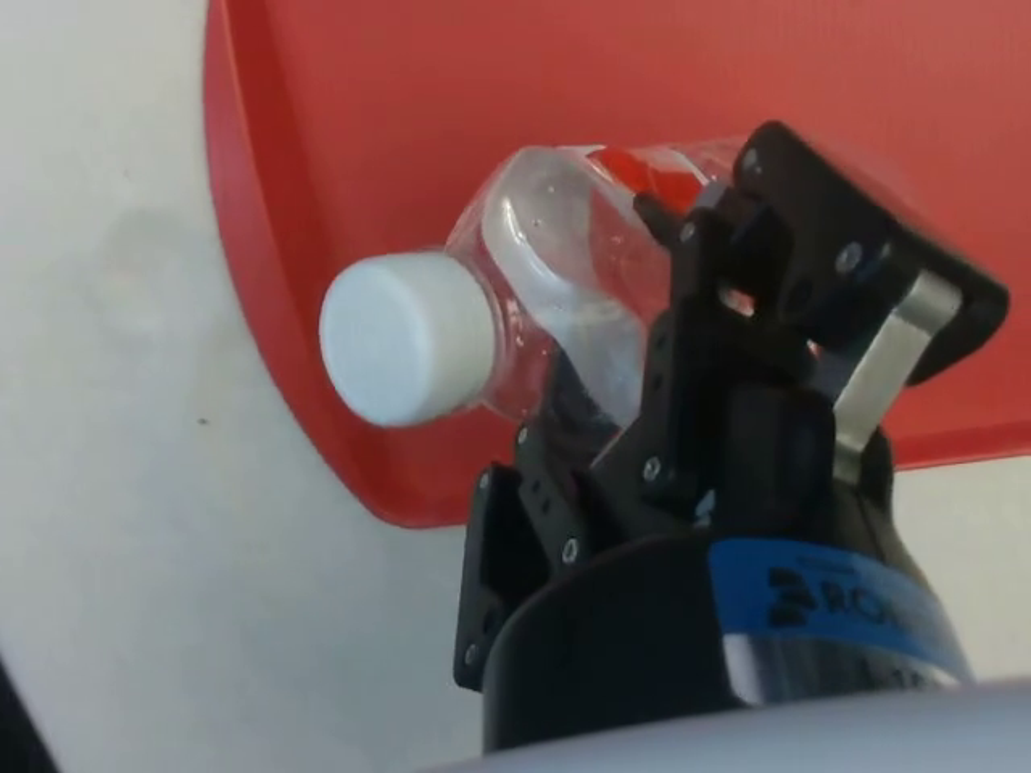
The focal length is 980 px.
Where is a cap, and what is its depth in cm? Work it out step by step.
Location: (406, 337)
Edges: (322, 348), (495, 329)
Size in the image = √((495 - 322)² + (348 - 329)²) = 174 px
Actual size ≈ 4.4 cm
Distance from the camera = focal length × actual size / size in the image = 980 × 4.4 / 174 = 24.8 cm
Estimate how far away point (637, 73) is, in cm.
38.4
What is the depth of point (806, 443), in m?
0.203
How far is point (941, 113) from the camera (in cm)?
37.6
